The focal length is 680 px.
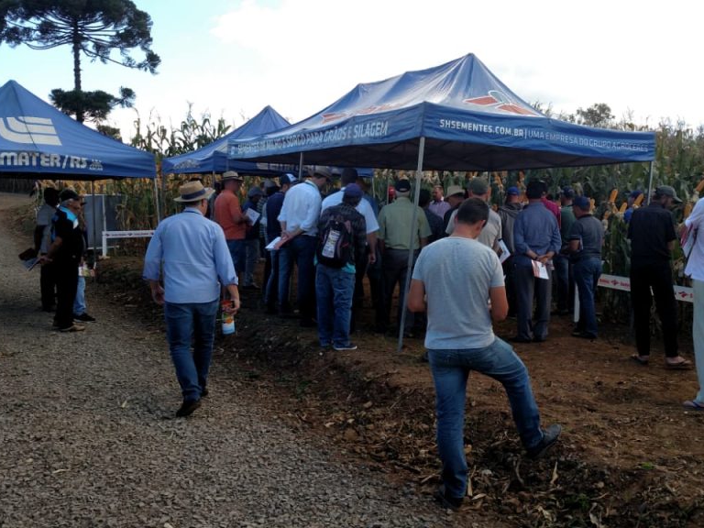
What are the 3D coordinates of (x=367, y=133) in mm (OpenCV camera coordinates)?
(169, -1440, 7477)

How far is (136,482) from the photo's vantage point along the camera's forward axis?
457 centimetres

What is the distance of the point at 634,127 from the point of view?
12.0 metres

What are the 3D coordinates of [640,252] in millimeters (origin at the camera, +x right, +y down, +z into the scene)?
(2949, -118, 6805)

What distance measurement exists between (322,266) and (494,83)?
316 centimetres

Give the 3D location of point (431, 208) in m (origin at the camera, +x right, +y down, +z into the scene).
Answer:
(1.20, -0.84, 10.20)

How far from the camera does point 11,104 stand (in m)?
10.9

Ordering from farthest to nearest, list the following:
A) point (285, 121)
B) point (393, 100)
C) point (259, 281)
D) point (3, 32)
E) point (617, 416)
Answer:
point (3, 32), point (285, 121), point (259, 281), point (393, 100), point (617, 416)

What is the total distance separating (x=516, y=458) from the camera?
4.66 m

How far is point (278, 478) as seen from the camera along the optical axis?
4683 mm

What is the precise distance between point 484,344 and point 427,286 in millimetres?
491

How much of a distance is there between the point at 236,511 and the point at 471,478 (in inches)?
61.9

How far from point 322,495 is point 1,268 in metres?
13.6

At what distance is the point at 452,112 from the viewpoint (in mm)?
6767

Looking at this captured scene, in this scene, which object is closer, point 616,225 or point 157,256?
point 157,256

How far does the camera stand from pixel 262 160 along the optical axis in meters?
11.8

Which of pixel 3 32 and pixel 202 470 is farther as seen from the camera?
pixel 3 32

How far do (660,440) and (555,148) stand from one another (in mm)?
3712

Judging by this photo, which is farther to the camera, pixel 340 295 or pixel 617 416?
pixel 340 295

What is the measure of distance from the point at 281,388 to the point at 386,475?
2.47 m

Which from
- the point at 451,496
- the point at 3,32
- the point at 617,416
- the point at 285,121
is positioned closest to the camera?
the point at 451,496

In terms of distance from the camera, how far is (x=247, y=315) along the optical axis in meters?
9.73

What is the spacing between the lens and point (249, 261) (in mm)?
11906
